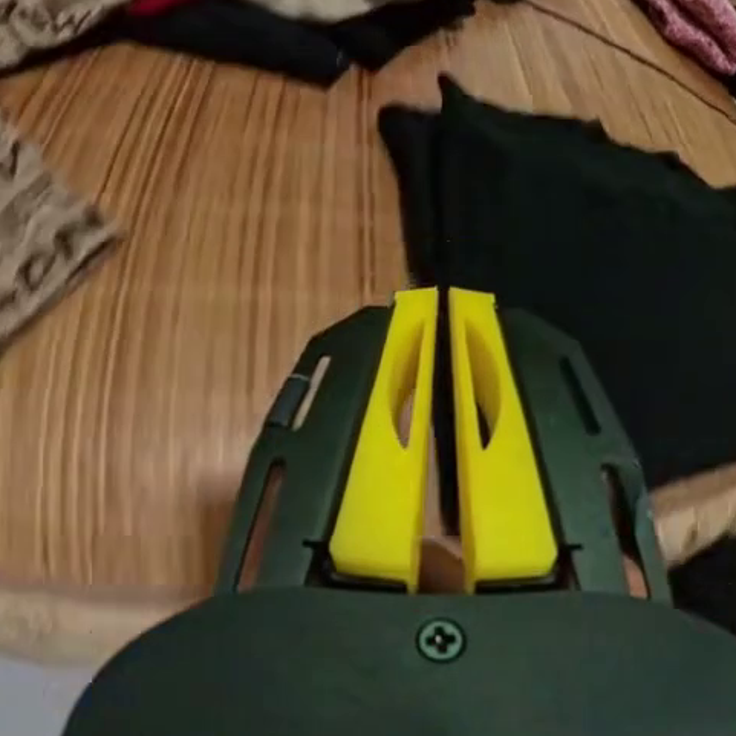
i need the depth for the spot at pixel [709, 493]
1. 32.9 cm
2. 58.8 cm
1. 32.9 cm
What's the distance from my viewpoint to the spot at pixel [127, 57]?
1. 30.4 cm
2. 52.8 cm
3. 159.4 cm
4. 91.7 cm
1. 30.4 cm
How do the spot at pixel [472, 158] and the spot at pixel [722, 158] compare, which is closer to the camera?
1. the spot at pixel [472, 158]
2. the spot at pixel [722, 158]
1. the spot at pixel [472, 158]
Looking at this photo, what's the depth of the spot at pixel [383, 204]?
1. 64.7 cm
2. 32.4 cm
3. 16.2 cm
2. 32.4 cm
